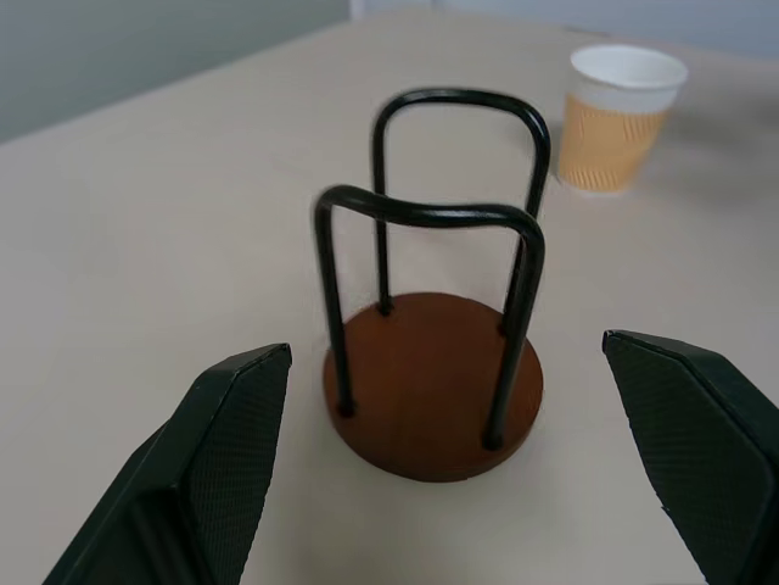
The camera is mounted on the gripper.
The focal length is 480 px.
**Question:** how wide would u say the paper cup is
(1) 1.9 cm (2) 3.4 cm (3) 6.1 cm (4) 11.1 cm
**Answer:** (3)

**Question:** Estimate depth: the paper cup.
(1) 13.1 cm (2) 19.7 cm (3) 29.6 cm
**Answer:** (3)

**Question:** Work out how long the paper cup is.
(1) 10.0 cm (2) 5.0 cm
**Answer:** (1)

